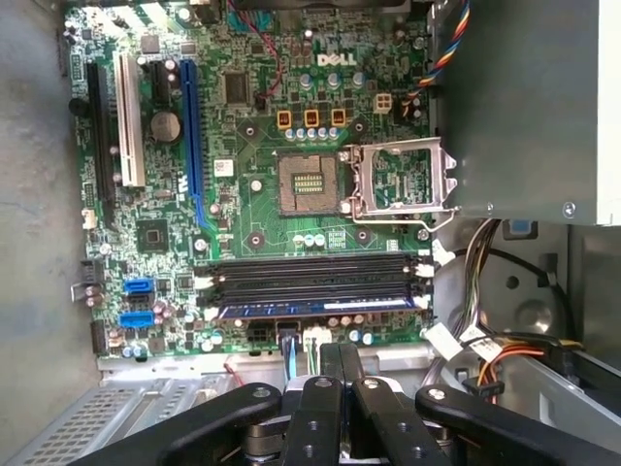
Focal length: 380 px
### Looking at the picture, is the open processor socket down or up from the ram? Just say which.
Up

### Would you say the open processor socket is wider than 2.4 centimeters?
Yep

